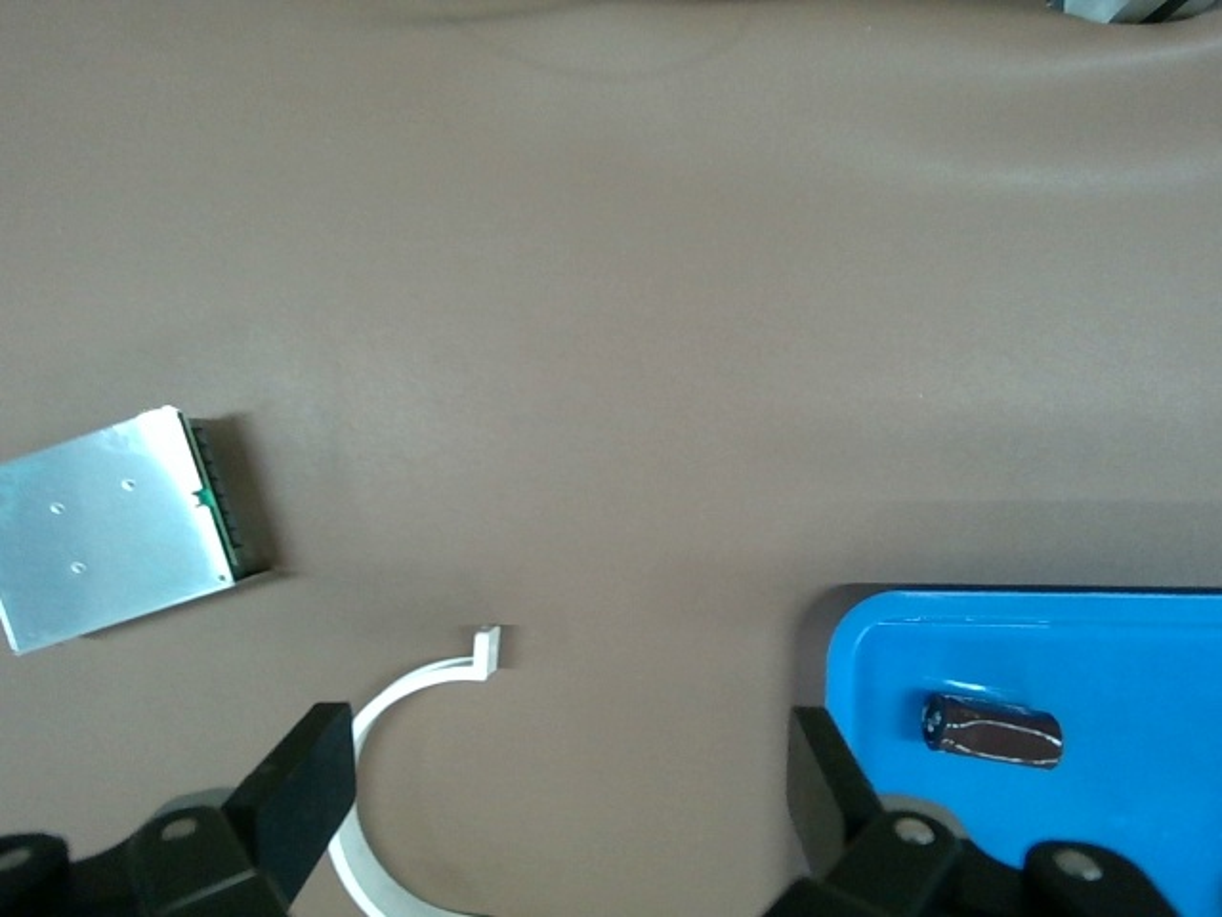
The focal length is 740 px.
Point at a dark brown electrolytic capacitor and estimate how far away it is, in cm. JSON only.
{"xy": [969, 726], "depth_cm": 38.0}
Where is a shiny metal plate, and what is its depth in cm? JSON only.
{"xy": [111, 526], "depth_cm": 38.5}
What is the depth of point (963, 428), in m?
0.397
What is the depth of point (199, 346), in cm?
41.7
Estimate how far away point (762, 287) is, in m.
0.399
